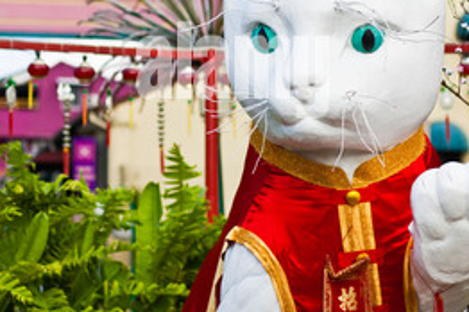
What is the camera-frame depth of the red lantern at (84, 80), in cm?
548.8
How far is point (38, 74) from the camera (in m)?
5.430
